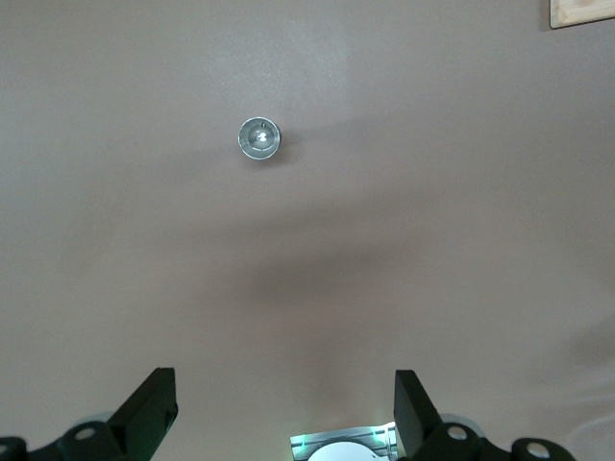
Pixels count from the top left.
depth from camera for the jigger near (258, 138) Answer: 52.9 centimeters
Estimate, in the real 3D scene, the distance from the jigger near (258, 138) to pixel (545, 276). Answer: 51.3 centimeters
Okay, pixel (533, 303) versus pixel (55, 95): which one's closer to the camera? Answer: pixel (55, 95)
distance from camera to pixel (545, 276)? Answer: 61.2 centimeters
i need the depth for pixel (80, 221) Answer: 56.9 centimeters
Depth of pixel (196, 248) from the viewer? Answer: 58.6 centimeters
